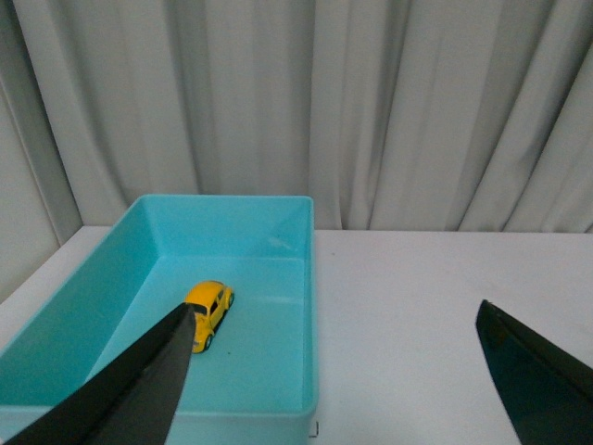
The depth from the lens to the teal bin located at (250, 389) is 13.8 inches.
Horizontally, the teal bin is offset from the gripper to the left.
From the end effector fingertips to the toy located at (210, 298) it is 12.0 inches.
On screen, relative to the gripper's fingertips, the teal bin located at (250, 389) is lower.
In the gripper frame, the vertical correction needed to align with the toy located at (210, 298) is 7.4 inches down.
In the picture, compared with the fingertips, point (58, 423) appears lower.
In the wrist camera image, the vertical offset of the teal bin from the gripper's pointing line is 9.4 inches down.
